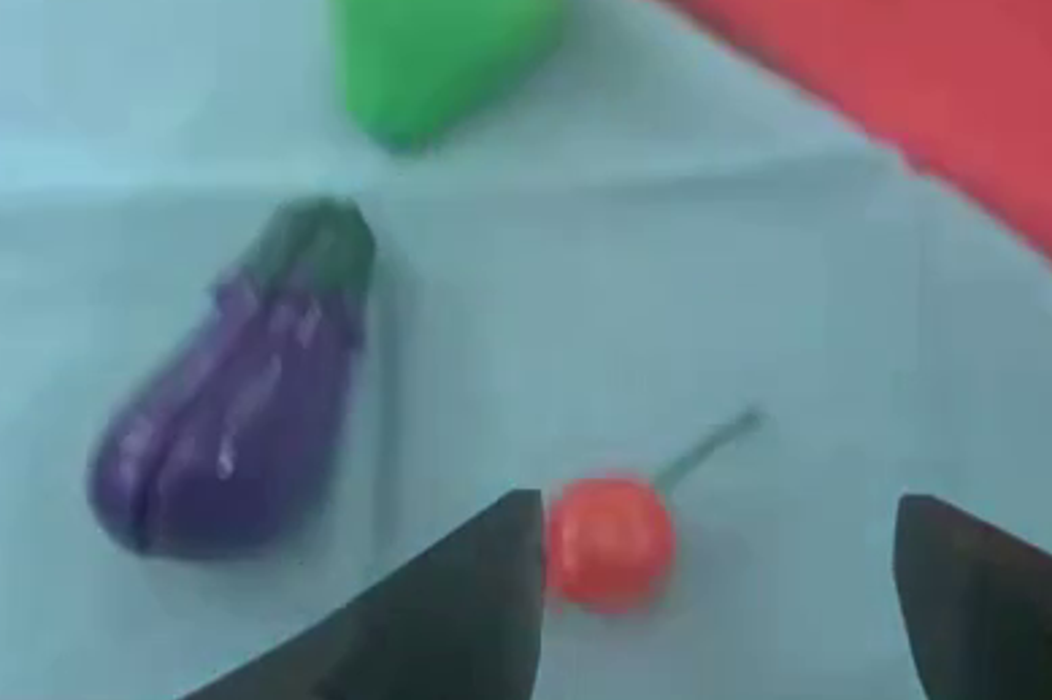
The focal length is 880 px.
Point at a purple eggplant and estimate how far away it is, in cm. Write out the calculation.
Position in the image: (239, 393)
Edge pixels: (144, 553), (375, 257)
Size in the image = √((375 − 144)² + (553 − 257)²) = 375 px
Actual size ≈ 6.9 cm
Depth = focal length × actual size ÷ size in the image = 880 × 6.9 ÷ 375 = 16.2 cm
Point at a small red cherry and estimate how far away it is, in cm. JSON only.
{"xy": [609, 541], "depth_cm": 15.0}
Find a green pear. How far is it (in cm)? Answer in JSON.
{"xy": [442, 12], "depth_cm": 18.0}
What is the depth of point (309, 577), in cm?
16.6
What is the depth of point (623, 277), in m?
0.191
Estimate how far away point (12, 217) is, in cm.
19.4
